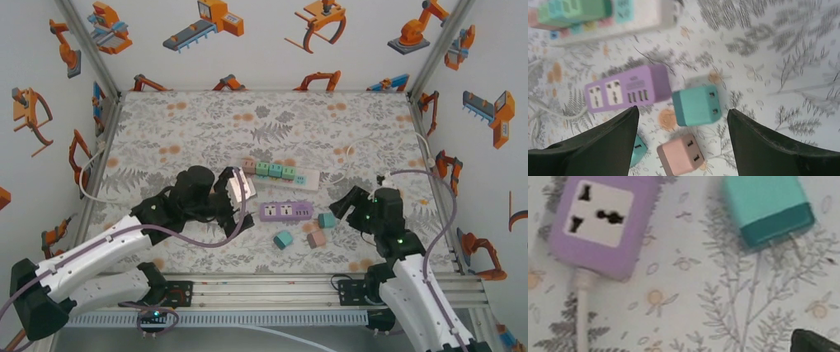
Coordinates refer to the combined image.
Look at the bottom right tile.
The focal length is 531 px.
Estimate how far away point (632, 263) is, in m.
0.312
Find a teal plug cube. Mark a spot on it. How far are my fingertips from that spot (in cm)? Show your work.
Where the fingertips would meet: pixel (624, 338), depth: about 14.9 cm
Teal plug cube: pixel (767, 199), depth: about 29.7 cm
Ahead = object depth - fingertip depth = 29.7 - 14.9 = 14.8 cm
Right of the fingertips: about 8.2 cm
Down from the fingertips: about -5.9 cm
Straight-line distance = sqrt(ahead^2 + right^2 + down^2) = sqrt(14.8^2 + 8.2^2 + (-5.9)^2) = 17.9 cm
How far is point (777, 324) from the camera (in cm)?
31.2
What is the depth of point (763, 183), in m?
0.299
